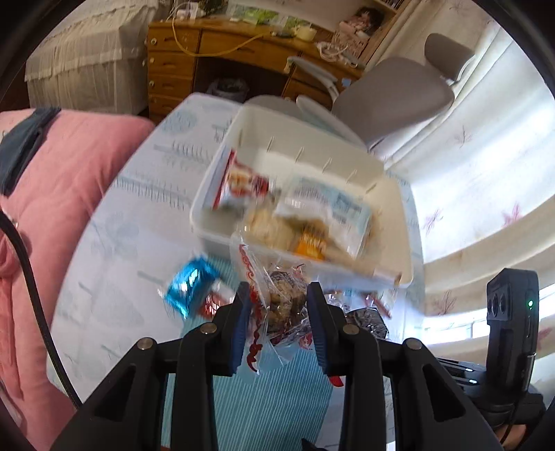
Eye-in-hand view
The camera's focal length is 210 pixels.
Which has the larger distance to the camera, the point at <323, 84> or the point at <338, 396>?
the point at <323, 84>

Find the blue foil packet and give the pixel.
<191, 290>

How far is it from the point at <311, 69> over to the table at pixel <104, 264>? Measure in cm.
100.3 centimeters

